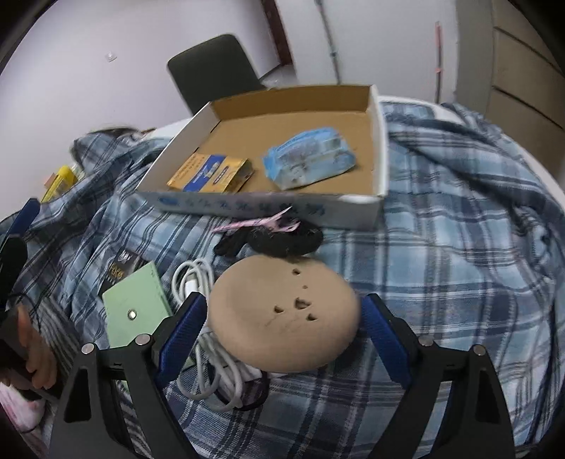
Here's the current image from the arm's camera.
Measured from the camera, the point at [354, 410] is 88 millimetres away.
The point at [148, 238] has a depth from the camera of 209 millimetres.
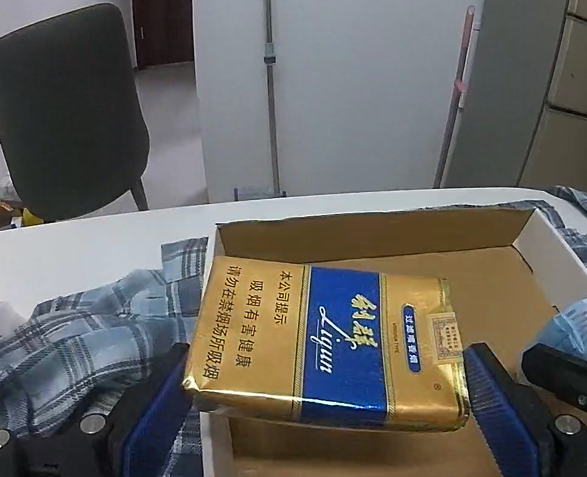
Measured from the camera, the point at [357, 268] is 252 millimetres away.
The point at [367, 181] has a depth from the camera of 1442 millimetres.
